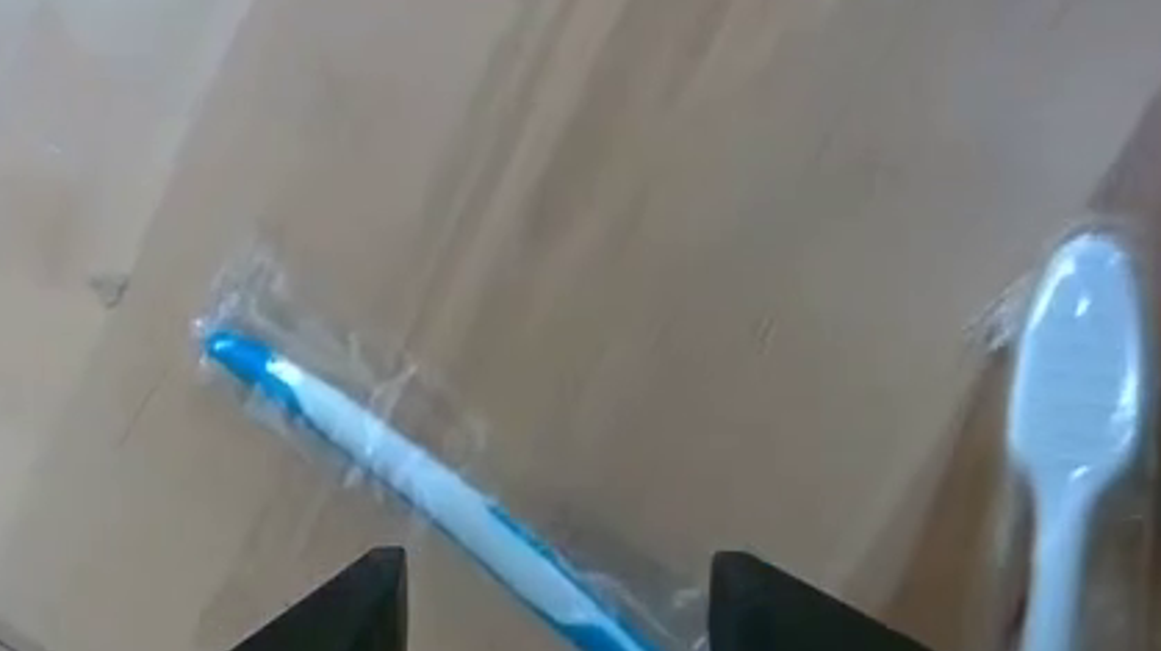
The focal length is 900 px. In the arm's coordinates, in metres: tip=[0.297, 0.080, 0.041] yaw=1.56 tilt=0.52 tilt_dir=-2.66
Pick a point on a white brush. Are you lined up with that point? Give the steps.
White brush: at (1068, 383)
Spot straight below the gripper: (592, 591)
Error right in the image ≈ 0.067 m
Error up in the image ≈ 0.029 m
Image right, in the arm's axes = (cos(yaw), sin(yaw)) = (cos(1.56), sin(1.56)) = (0.011, 1.000)
Image up, in the arm's axes = (-sin(yaw), cos(yaw)) = (-1.000, 0.011)
Move = error right × image right + error up × image up = 0.067 × (0.011, 1.000) + 0.029 × (-1.000, 0.011) = (-0.028, 0.067) m
Target = tip + move = (0.297, 0.080) + (-0.028, 0.067) = (0.269, 0.147) m
Distance to move = √((-0.028)² + 0.067²) = 0.073 m
Lined up (within 0.02 m)? 0.073 ≥ 0.02, so no
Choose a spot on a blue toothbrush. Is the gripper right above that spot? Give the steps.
Blue toothbrush: at (466, 533)
Spot straight below the gripper: (592, 591)
Error right in the image ≈ -0.020 m
Error up in the image ≈ 0.010 m
Image right, in the arm's axes = (cos(yaw), sin(yaw)) = (cos(1.56), sin(1.56)) = (0.011, 1.000)
Image up, in the arm's axes = (-sin(yaw), cos(yaw)) = (-1.000, 0.011)
Move = error right × image right + error up × image up = -0.020 × (0.011, 1.000) + 0.010 × (-1.000, 0.011) = (-0.010, -0.020) m
Target = tip + move = (0.297, 0.080) + (-0.010, -0.020) = (0.287, 0.060) m
Distance to move = √((-0.010)² + (-0.020)²) = 0.022 m
Lined up (within 0.02 m)? 0.022 ≥ 0.02, so no
